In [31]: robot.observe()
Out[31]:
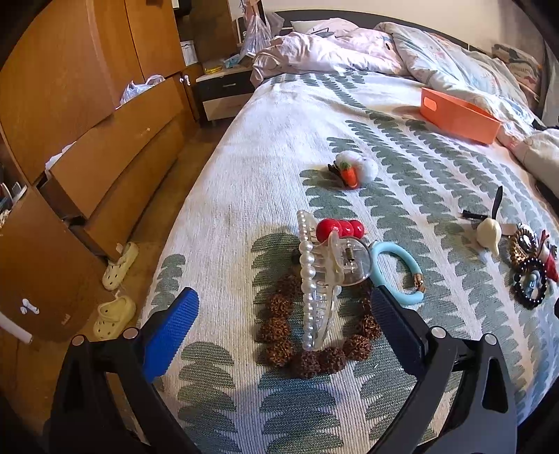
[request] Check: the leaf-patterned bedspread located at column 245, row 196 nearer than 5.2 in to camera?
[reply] no
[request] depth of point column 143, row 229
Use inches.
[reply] 33.5 in
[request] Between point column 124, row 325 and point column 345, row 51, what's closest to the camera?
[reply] point column 124, row 325
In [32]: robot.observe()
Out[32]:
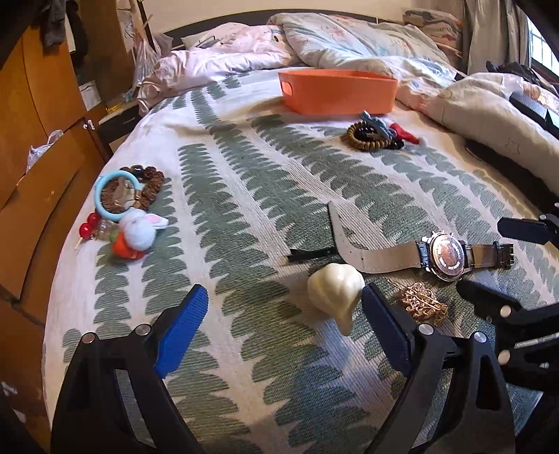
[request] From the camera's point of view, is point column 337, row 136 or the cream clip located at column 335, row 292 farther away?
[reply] point column 337, row 136
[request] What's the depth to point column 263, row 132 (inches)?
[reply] 11.8 in
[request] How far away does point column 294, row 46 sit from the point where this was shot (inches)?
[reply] 28.1 in
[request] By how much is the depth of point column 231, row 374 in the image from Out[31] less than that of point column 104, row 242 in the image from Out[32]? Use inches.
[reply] 2.6 in
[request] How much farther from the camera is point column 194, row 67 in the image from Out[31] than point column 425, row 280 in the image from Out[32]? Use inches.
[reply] 44.4 in
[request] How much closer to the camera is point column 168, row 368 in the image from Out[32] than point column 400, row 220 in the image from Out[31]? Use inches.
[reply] 5.5 in
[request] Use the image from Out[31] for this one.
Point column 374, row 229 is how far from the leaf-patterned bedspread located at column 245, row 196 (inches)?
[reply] 5.8 in
